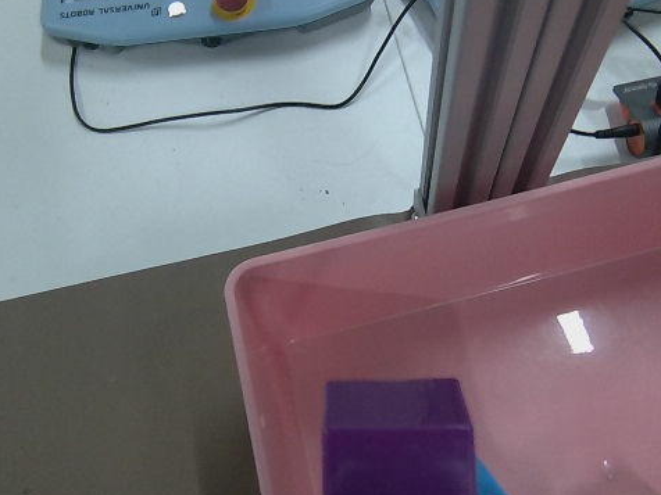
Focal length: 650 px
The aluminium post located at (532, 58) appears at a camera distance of 24.7 centimeters.
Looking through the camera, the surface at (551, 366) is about 35.1 centimeters away.
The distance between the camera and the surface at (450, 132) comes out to 27.8 centimeters.
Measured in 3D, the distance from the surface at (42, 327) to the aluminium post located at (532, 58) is 30.9 centimeters.
